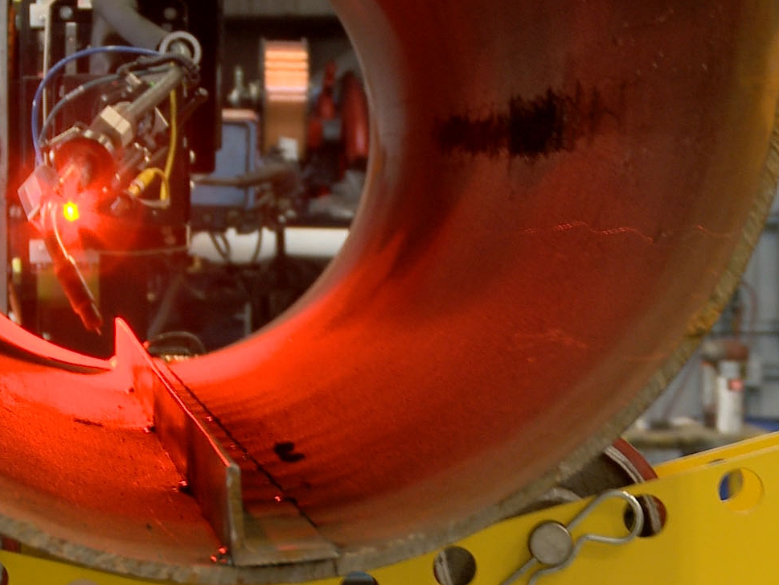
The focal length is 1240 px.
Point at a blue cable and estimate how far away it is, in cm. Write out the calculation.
Pixel: (73, 59)
Endpoints: (30, 121), (154, 50)
Size in pixels = sqrt((154 - 30)^2 + (121 - 50)^2) = 143 px
True size ≈ 14.5 cm
Distance from the camera = focal length * true size / size in pixels = 1240 * 14.5 / 143 = 125.7 cm
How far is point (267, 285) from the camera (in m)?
2.574
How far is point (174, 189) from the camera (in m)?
1.244
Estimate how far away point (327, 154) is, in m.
2.534
